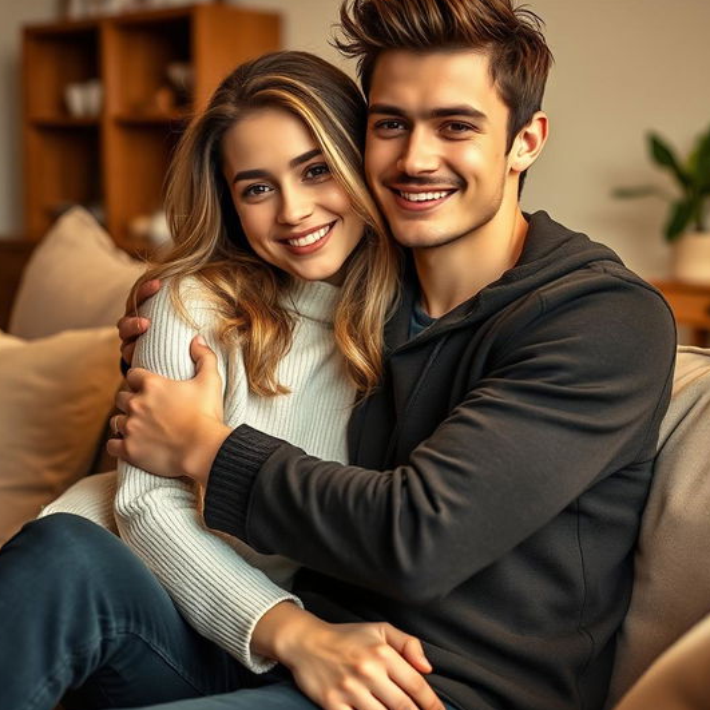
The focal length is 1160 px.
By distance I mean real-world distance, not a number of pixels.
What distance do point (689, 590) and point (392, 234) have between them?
2.01 ft

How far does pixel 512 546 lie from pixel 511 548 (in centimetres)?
4

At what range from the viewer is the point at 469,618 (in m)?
1.29

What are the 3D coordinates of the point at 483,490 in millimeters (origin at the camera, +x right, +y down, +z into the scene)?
(128, 135, 1157)

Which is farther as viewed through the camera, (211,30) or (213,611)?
(211,30)

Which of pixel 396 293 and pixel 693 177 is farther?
pixel 693 177

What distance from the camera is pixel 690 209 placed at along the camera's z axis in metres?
3.44

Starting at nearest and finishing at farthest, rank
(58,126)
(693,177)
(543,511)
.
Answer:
(543,511) → (693,177) → (58,126)

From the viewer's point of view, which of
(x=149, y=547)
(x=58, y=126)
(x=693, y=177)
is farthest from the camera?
(x=58, y=126)

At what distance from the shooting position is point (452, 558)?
45.6 inches

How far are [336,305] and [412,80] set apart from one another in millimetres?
337

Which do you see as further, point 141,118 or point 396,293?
point 141,118

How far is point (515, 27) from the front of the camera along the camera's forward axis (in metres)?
1.44

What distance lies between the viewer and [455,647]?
130cm

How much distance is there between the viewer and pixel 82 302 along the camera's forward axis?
7.61 feet

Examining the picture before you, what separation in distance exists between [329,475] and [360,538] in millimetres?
78

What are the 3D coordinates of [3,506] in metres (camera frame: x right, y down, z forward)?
(-0.60, 0.26, 1.99)

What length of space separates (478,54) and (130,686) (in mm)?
842

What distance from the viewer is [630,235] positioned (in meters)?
3.83

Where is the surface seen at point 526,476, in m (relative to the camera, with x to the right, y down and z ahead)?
(0.17, 0.12, 1.16)

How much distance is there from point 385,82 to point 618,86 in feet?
8.37

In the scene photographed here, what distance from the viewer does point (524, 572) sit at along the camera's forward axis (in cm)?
129

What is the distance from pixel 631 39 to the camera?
147 inches
